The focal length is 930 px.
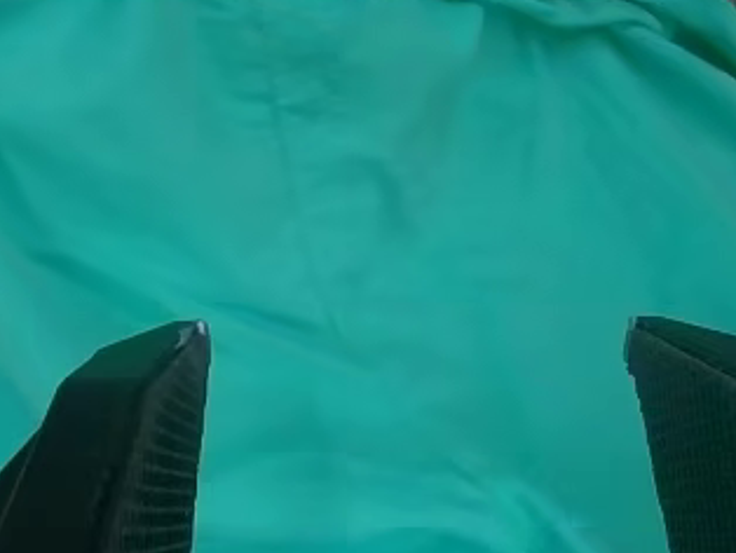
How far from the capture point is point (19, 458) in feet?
0.24

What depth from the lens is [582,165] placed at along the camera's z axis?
27.7cm

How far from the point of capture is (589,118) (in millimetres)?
281

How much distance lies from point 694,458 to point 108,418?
0.178 feet

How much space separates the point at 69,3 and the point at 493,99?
0.12 metres

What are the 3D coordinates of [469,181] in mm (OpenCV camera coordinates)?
(29, -27, 266)

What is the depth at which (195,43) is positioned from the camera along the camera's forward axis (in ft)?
0.76

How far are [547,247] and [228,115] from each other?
0.10 metres

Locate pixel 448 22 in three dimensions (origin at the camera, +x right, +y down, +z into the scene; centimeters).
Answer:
(2.3, -7.4, 26.7)

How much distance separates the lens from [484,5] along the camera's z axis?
10.78 inches

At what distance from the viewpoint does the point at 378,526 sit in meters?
0.23

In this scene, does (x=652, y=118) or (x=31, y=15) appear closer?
(x=31, y=15)

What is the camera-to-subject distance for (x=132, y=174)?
0.22m

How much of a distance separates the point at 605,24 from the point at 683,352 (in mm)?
214

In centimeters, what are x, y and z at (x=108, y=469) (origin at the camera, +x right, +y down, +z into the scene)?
(-2.0, 1.5, 7.1)

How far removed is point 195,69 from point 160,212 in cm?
3.8

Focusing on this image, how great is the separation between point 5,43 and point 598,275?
0.17 m

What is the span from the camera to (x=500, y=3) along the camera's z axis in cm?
27.4

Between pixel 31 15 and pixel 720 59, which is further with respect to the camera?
pixel 720 59

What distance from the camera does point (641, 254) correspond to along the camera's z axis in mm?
277
